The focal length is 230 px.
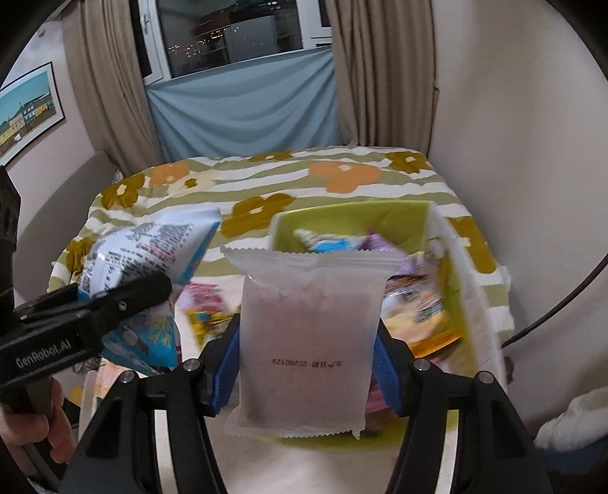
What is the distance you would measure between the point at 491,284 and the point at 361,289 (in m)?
0.656

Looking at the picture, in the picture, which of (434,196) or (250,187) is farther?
(250,187)

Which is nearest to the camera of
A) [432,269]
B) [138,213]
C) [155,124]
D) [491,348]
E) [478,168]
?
[491,348]

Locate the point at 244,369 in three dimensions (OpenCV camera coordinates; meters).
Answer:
(-0.027, 0.049, 0.096)

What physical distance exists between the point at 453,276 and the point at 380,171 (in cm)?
74.4

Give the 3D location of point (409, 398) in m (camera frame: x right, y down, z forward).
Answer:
(0.036, 0.047, 0.064)

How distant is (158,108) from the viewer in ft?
3.390

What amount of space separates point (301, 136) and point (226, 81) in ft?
1.941

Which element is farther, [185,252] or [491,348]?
[491,348]

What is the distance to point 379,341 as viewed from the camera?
95 millimetres

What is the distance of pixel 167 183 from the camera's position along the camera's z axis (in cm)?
100.7

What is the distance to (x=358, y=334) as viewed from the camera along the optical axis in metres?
0.098

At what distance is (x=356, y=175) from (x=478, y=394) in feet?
3.011

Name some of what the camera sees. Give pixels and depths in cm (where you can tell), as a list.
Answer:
- lime-green box [342,216]: 34.6 cm
- frosted white snack packet [309,334]: 9.7 cm
- window [235,41]
- wall [513,133]

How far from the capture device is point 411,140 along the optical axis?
1.138 m

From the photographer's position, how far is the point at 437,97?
90.8 cm

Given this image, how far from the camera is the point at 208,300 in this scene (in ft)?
1.163

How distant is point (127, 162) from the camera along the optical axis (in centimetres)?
110.5
